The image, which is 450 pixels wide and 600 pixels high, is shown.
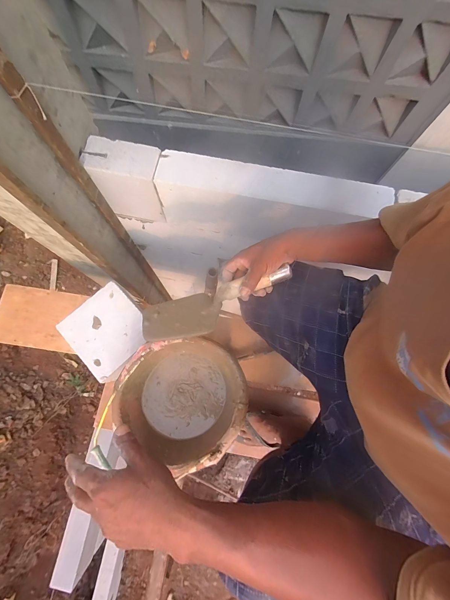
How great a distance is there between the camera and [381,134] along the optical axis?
1.092 m

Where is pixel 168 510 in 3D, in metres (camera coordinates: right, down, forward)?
(-0.054, 0.203, 0.242)

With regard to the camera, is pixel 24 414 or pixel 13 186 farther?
pixel 24 414

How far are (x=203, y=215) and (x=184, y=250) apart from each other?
290mm

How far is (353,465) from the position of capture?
363mm

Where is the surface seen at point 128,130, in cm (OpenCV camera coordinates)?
(-45.7, -80.4, 118.9)

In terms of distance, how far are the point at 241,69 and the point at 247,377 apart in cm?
106.3

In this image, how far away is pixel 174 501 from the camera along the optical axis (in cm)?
24.7

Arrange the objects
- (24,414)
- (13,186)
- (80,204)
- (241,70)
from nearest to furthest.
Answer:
(13,186) → (80,204) → (241,70) → (24,414)

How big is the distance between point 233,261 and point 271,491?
35.3 centimetres

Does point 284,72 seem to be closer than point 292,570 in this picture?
No

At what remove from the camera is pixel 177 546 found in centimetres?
23.5

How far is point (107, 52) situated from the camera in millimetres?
915

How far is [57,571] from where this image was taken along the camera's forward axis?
1179 mm

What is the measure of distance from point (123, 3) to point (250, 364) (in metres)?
1.189

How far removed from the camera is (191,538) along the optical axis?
9.29 inches

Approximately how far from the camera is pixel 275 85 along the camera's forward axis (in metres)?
0.926

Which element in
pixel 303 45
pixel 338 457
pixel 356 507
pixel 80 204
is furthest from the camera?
pixel 303 45

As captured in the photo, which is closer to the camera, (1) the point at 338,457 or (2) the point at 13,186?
(1) the point at 338,457

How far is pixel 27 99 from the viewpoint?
1.476 ft

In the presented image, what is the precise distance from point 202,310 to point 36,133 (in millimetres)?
500

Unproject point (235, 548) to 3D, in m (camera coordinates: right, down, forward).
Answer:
(0.010, 0.234, 0.237)

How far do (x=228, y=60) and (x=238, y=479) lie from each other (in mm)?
2758
